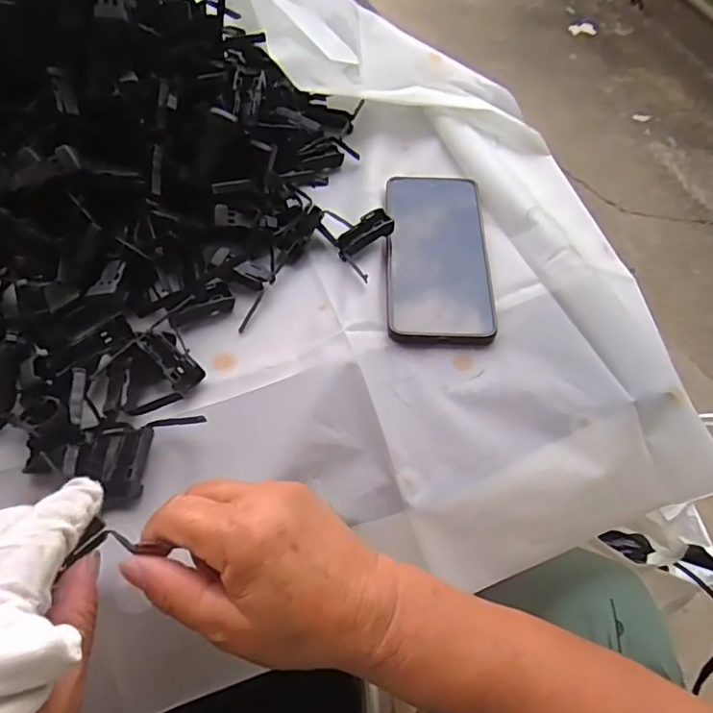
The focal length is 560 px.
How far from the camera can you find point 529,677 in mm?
254

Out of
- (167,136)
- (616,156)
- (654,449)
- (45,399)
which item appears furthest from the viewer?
(616,156)

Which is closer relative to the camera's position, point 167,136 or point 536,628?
point 536,628

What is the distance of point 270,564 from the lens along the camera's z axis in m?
0.23

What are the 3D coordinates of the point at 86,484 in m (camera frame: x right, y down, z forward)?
(-0.124, 0.059, 0.256)

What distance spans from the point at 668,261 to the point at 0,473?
1266mm

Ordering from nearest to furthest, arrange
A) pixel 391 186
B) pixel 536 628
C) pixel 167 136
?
pixel 536 628 → pixel 167 136 → pixel 391 186

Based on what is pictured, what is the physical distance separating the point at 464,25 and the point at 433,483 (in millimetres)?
1793

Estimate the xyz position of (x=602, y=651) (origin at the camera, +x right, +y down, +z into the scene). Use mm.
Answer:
(129, 156, 294)

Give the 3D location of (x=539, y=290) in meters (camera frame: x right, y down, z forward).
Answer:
(0.137, -0.049, 0.418)

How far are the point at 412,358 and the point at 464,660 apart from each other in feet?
0.63

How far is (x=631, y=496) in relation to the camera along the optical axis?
0.35m

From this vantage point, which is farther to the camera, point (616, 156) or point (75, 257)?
point (616, 156)

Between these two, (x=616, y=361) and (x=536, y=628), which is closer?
(x=536, y=628)

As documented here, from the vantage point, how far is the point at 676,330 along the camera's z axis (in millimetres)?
1164

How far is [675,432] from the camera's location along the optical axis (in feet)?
1.18

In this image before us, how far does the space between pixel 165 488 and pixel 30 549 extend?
120mm

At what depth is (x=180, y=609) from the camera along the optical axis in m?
0.24

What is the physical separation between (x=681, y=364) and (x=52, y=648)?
1.16 meters

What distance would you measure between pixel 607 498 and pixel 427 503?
113 millimetres

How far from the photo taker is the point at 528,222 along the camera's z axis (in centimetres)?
44.3

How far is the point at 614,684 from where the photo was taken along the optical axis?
27.2 cm

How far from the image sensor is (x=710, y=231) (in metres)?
1.29
